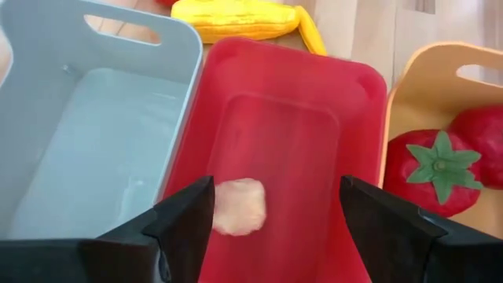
Sharing only one half of the picture, right or left, which half would mostly show the orange tub at (428, 79)?
=> right
Which way should the gripper drift, left or right, to bump into the blue-grey tub at (47, 93)?
=> left
